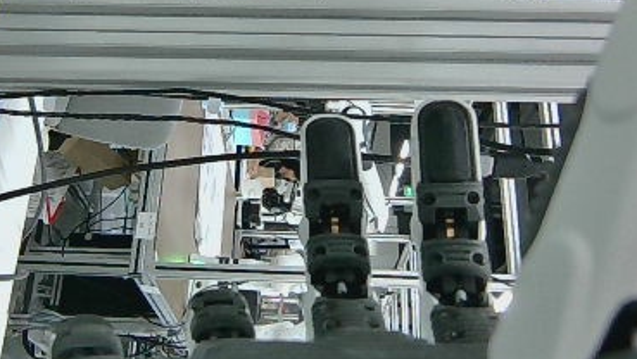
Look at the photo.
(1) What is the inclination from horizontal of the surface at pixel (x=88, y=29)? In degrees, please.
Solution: 88
